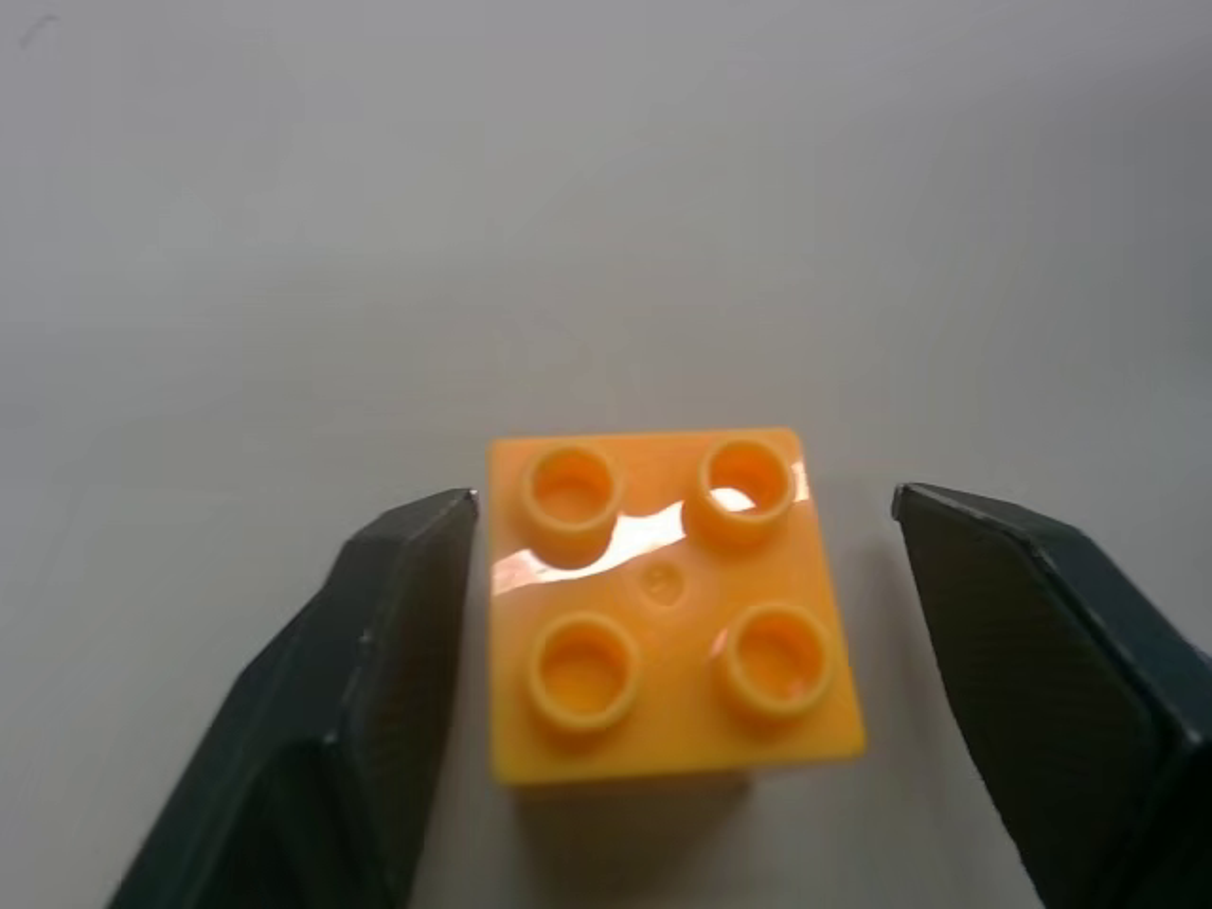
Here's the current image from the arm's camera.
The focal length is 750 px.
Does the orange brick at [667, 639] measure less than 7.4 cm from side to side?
yep

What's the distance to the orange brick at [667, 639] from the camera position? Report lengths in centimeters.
around 7.6 cm

